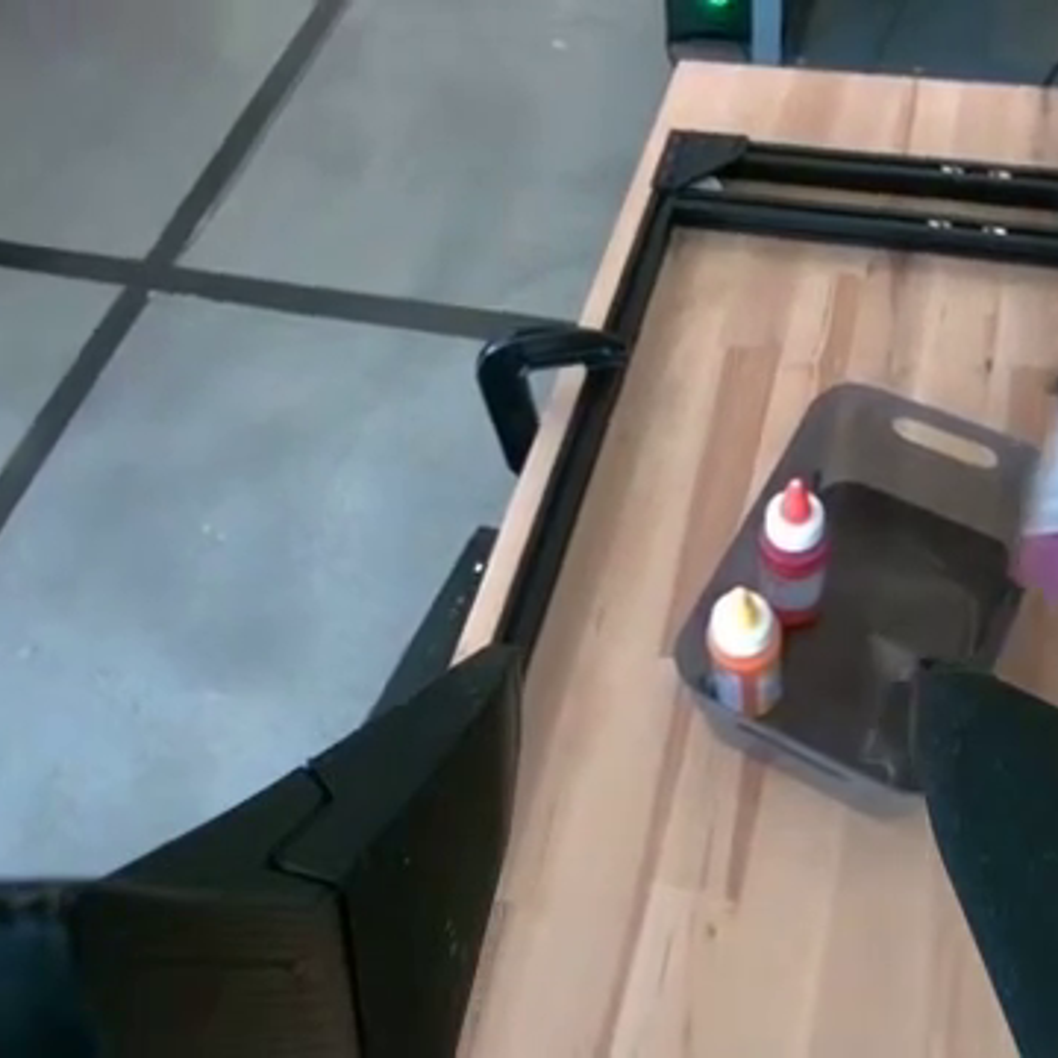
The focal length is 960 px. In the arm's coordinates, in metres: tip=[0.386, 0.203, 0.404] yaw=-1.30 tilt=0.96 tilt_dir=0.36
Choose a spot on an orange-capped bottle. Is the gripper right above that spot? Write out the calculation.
Orange-capped bottle: pixel (739, 653)
Going straight down, the gripper lands: below the picture
Offset right in the picture ≈ -0.011 m
Offset up in the picture ≈ 0.166 m
Picture right, in the arm's axes = (cos(yaw), sin(yaw)) = (cos(-1.30), sin(-1.30)) = (0.267, -0.964)
Picture up, in the arm's axes = (-sin(yaw), cos(yaw)) = (0.964, 0.267)
Move = offset right × picture right + offset up × picture up = -0.011 × (0.267, -0.964) + 0.166 × (0.964, 0.267) = (0.157, 0.055) m
Goal = tip + move = (0.386, 0.203) + (0.157, 0.055) = (0.543, 0.258) m
Distance to move = √(0.157² + 0.055²) = 0.166 m
Lined up (within 0.02 m)? 0.166 ≥ 0.02, so no
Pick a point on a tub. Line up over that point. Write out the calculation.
Tub: pixel (953, 630)
Going straight down, the gripper lands: below the picture
Offset right in the picture ≈ 0.106 m
Offset up in the picture ≈ 0.212 m
Picture right, in the arm's axes = (cos(yaw), sin(yaw)) = (cos(-1.30), sin(-1.30)) = (0.267, -0.964)
Picture up, in the arm's axes = (-sin(yaw), cos(yaw)) = (0.964, 0.267)
Move = offset right × picture right + offset up × picture up = 0.106 × (0.267, -0.964) + 0.212 × (0.964, 0.267) = (0.233, -0.046) m
Goal = tip + move = (0.386, 0.203) + (0.233, -0.046) = (0.619, 0.157) m
Distance to move = √(0.233² + (-0.046)²) = 0.237 m
Lined up to begin with (within 0.02 m)? 0.237 ≥ 0.02, so no
